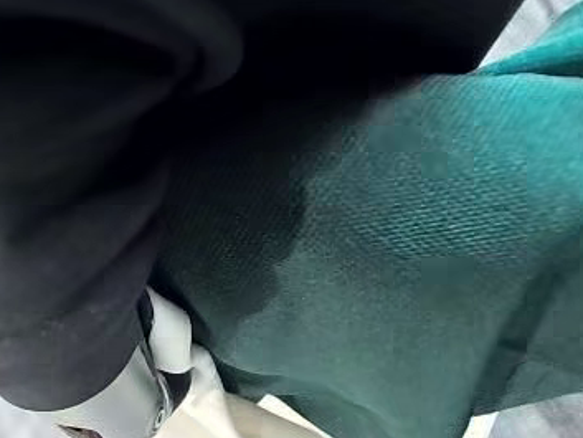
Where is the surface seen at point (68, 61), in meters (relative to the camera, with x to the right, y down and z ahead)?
(-0.024, -0.017, 0.054)

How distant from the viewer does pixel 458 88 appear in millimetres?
89

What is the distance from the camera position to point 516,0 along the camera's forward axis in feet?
0.305

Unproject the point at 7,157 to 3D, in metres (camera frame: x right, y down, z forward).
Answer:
(-0.031, -0.007, 0.053)

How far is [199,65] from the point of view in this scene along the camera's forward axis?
0.067m

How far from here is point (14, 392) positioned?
86mm

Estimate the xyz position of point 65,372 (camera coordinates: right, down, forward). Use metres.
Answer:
(-0.038, 0.025, 0.076)

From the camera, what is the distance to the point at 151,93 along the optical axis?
0.204 ft

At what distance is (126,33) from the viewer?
0.057 m

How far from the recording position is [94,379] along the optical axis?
8.1 centimetres

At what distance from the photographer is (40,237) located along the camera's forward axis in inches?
2.41

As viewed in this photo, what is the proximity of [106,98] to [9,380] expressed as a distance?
55 millimetres

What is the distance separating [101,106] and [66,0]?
0.040 feet

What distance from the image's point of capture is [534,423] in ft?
1.768
